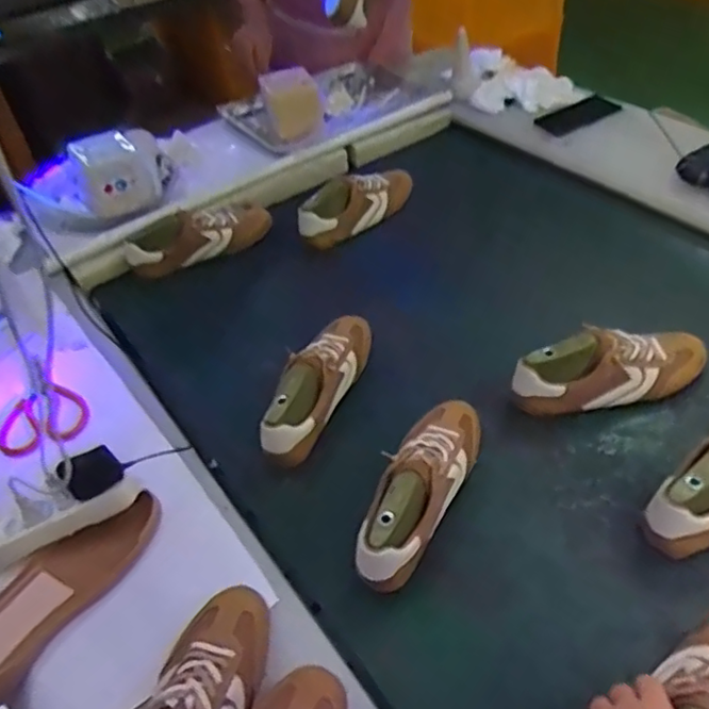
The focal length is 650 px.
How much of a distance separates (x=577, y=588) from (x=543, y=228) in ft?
2.055

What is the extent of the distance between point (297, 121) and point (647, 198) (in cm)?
65.2

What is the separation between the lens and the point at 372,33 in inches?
60.23

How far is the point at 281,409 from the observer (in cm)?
79.5

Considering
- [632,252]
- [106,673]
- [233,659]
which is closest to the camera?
[233,659]

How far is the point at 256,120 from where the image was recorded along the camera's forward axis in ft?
4.751

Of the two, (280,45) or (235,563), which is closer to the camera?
(235,563)

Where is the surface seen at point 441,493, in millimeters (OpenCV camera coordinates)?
(96, 154, 722)

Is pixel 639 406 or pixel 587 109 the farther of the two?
pixel 587 109

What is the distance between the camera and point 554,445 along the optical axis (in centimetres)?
80.0

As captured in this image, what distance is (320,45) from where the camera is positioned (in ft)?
4.856

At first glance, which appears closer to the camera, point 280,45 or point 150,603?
point 150,603

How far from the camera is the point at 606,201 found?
111.2 centimetres

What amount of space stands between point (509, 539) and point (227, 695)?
332 mm

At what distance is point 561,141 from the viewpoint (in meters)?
1.300

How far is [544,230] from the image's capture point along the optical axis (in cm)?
109.3

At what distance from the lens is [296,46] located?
1.471m

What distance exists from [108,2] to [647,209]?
210.5 centimetres

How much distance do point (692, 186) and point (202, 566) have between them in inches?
37.83

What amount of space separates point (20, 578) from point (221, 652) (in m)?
0.271

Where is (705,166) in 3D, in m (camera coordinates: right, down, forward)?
(0.581, -0.311, 1.080)

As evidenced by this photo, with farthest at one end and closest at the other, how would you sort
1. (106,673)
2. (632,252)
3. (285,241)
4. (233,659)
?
(285,241), (632,252), (106,673), (233,659)

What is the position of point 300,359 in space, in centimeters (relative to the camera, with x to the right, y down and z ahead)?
(-7.0, 0.6, 85.2)
